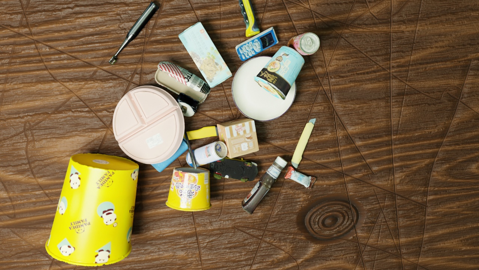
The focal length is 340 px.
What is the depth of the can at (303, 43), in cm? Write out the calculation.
Opposite edges: (287, 43), (320, 43)
Real size ≈ 9.0 cm
Size in the image = 320 - 287 = 33 px
Distance from the camera = focal length × real size / size in the image = 340 × 9.0 / 33 = 92.7 cm
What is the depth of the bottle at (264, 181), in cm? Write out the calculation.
Opposite edges: (282, 158), (245, 210)
Real size ≈ 20.1 cm
Size in the image = √((282 - 245)² + (210 - 158)²) = 64 px
Distance from the camera = focal length × real size / size in the image = 340 × 20.1 / 64 = 106.8 cm
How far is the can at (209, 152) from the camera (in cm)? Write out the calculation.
Opposite edges: (186, 162), (226, 147)
Real size ≈ 12.6 cm
Size in the image = √((226 - 186)² + (162 - 147)²) = 43 px
Distance from the camera = focal length × real size / size in the image = 340 × 12.6 / 43 = 99.6 cm
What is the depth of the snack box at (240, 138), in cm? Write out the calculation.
Opposite edges: (219, 140), (256, 132)
Real size ≈ 11.2 cm
Size in the image = √((256 - 219)² + (140 - 132)²) = 38 px
Distance from the camera = focal length × real size / size in the image = 340 × 11.2 / 38 = 100.2 cm
